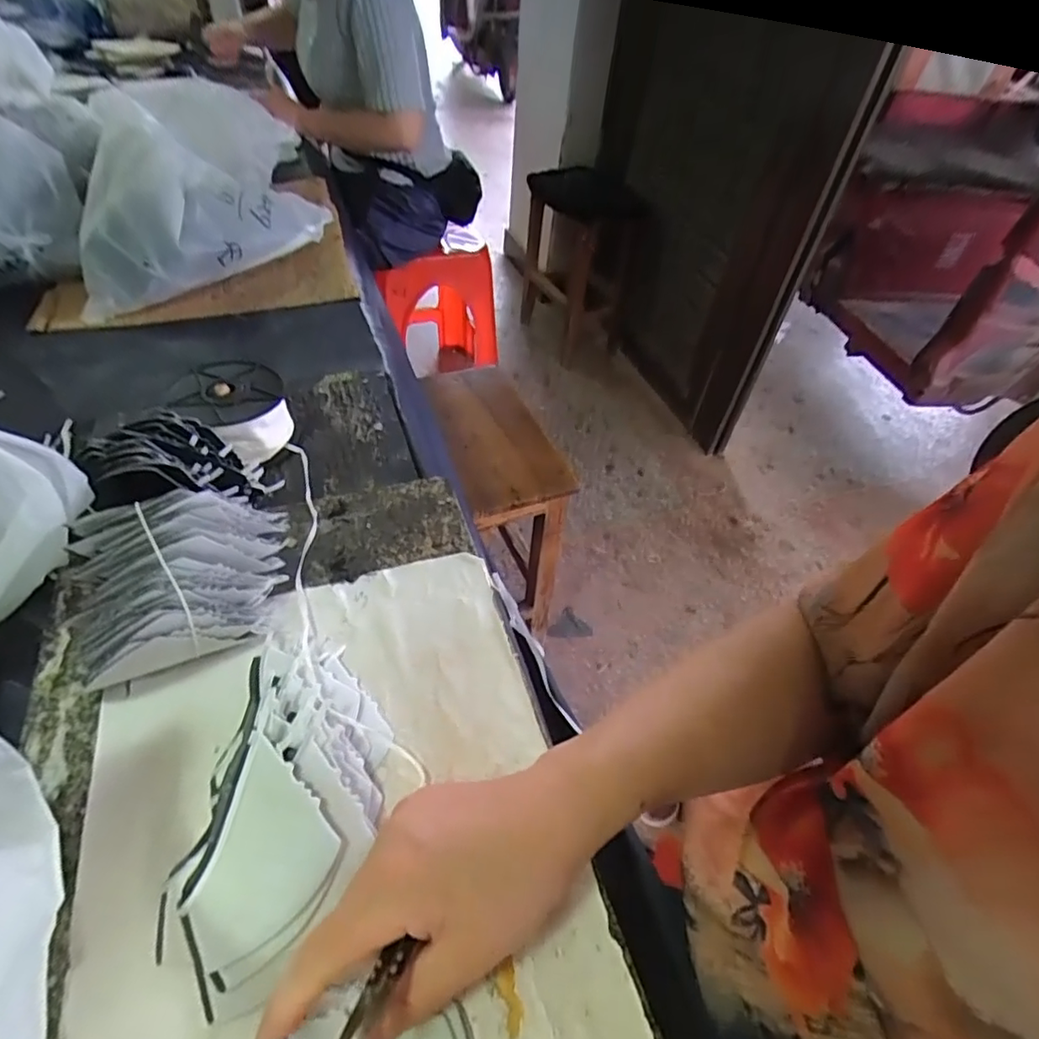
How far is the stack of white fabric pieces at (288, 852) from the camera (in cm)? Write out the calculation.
Edge pixels: (343, 662), (205, 1018)
Physical span ≈ 20.8 cm
Span in pixels = sqrt((343 - 205)^2 + (1018 - 662)^2) = 382 px
Focal length ≈ 580 px
Depth = focal length * physical span / span in pixels = 580 * 20.8 / 382 = 31.6 cm
